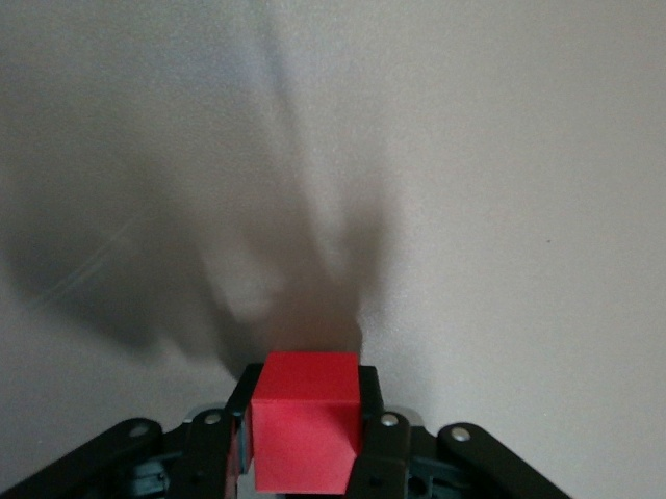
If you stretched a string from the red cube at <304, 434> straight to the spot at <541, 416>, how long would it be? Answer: 0.125 m
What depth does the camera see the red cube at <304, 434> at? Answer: 0.135 m
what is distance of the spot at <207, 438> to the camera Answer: 0.107 m
